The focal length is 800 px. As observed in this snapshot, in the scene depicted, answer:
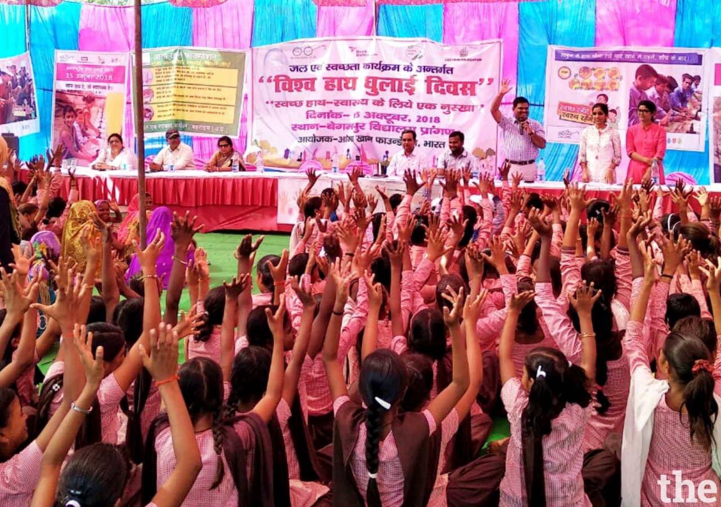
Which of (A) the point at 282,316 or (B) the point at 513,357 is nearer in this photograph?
(A) the point at 282,316

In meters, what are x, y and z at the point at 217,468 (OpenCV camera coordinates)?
(-0.34, 0.51, 1.89)

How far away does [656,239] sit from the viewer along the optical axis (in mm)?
3912

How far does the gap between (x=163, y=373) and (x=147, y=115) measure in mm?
9167

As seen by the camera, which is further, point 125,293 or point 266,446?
point 125,293

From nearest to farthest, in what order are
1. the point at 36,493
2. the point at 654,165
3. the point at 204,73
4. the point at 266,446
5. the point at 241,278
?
the point at 36,493
the point at 266,446
the point at 241,278
the point at 654,165
the point at 204,73

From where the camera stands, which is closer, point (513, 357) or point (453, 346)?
point (453, 346)

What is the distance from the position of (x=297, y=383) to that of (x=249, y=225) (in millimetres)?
5885

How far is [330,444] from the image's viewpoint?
282cm

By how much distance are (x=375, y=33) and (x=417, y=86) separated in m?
0.88

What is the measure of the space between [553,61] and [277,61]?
3.24 meters

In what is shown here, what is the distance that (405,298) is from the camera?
10.3ft

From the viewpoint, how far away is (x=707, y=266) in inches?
121

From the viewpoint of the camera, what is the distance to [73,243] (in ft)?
16.4

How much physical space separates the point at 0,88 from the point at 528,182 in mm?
7371

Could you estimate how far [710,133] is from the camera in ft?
28.5

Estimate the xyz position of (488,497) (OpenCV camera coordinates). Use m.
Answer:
(0.39, 0.74, 2.43)

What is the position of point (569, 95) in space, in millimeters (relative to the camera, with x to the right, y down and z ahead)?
(2343, -1774, 8984)

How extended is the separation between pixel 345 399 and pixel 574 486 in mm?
636

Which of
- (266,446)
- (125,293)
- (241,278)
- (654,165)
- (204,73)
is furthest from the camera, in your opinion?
(204,73)

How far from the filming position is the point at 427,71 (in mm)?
9141

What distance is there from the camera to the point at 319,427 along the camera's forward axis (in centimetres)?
288

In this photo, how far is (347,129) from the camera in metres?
9.43
